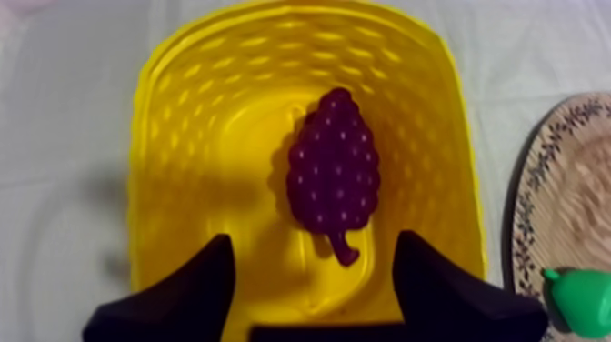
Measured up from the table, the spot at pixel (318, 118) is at 4.2 cm.
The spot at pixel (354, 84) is 2.2 cm above the table.
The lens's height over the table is 28.7 cm.
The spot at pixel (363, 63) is 5.1 cm above the table.
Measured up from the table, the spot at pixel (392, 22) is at 10.2 cm.
